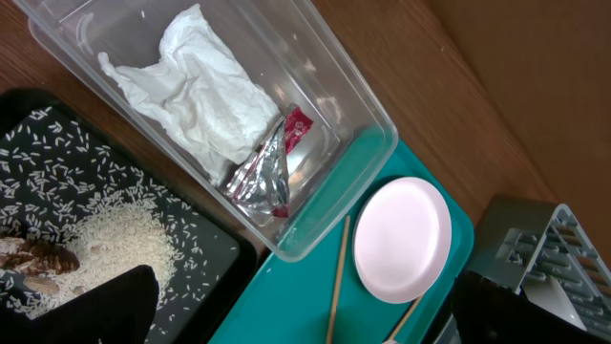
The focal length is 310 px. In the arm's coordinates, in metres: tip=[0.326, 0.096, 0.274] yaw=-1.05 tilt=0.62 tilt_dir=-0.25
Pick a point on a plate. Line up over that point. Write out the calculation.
Plate: pixel (404, 224)
Going straight down, the gripper lands at: (194, 195)
Offset right in the picture ~ 0.304 m
Offset up in the picture ~ -0.055 m
Picture right, in the arm's axes = (cos(yaw), sin(yaw)) = (cos(-1.05), sin(-1.05)) = (0.498, -0.867)
Picture up, in the arm's axes = (-sin(yaw), cos(yaw)) = (0.867, 0.498)
Move = offset right * picture right + offset up * picture up = 0.304 * (0.498, -0.867) + (-0.055) * (0.867, 0.498) = (0.104, -0.291) m
New position = tip + move = (0.326, 0.096) + (0.104, -0.291) = (0.430, -0.195) m
Distance to move = sqrt(0.104**2 + (-0.291)**2) = 0.309 m
Lined up to begin with (within 0.02 m)? 0.309 >= 0.02, so no
